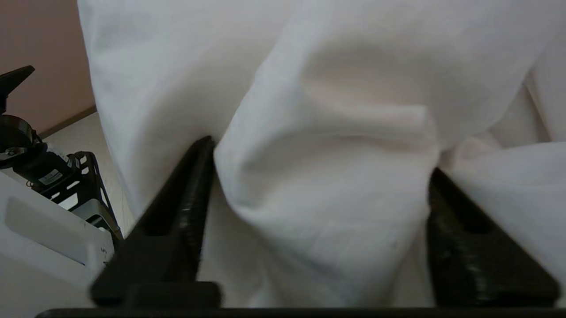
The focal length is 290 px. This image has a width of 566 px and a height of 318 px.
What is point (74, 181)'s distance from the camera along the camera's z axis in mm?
671

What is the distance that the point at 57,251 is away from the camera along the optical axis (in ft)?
1.342

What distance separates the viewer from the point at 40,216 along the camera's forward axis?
40.4cm

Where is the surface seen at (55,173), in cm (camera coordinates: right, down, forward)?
(-53.1, 3.3, 65.4)

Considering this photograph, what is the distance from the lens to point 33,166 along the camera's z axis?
0.618m

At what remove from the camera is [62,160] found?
2.147 ft

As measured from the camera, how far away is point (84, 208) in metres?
0.591

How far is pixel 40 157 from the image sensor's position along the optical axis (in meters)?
0.622

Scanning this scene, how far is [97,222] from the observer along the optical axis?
1.874ft

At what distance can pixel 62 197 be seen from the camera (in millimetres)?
649
